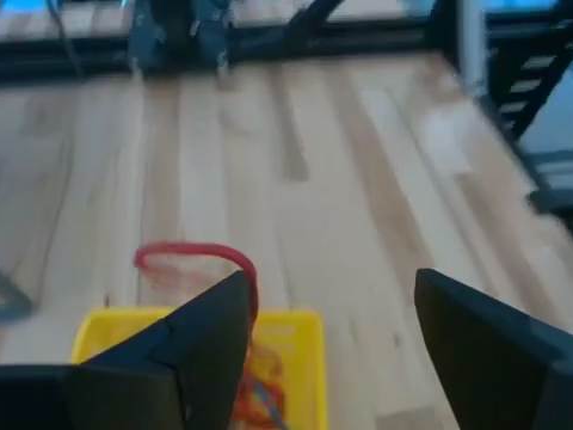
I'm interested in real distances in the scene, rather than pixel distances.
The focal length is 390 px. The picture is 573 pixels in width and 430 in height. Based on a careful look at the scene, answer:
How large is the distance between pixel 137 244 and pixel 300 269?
14.7cm

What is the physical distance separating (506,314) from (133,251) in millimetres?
326

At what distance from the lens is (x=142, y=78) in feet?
1.648

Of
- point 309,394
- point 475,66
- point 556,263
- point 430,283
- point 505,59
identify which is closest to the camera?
point 430,283

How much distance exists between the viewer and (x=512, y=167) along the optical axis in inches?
16.10

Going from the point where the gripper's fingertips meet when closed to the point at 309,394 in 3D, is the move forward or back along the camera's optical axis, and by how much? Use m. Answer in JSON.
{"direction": "forward", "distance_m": 0.150}

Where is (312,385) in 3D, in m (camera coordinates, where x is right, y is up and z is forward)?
(0.017, -0.111, 0.250)

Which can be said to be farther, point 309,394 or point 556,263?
point 556,263

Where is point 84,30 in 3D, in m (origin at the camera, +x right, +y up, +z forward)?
(-0.275, 0.251, 0.536)

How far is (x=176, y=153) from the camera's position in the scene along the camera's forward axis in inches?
16.54

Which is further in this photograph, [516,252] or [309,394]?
[516,252]

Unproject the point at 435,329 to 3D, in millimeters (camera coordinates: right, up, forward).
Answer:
(36, -28, 91)

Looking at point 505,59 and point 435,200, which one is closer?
point 435,200

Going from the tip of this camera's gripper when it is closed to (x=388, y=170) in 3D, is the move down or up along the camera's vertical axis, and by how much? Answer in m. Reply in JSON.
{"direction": "up", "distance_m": 0.068}

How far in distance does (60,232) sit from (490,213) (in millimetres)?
407

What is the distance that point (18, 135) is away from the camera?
437mm

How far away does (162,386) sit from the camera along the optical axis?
5.3 cm

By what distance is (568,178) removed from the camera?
156.1 cm

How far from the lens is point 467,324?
0.254 ft

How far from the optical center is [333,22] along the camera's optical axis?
553 millimetres

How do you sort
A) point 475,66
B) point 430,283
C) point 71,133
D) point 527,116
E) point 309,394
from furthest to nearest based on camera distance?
point 527,116, point 475,66, point 71,133, point 309,394, point 430,283

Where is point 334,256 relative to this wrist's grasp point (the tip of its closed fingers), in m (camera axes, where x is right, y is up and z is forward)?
(0.028, -0.017, 0.234)

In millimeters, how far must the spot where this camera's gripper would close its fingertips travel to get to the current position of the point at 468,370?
40

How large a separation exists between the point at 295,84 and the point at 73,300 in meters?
0.350

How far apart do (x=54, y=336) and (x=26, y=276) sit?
65mm

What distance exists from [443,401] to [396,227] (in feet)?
0.503

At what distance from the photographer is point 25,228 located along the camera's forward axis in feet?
1.183
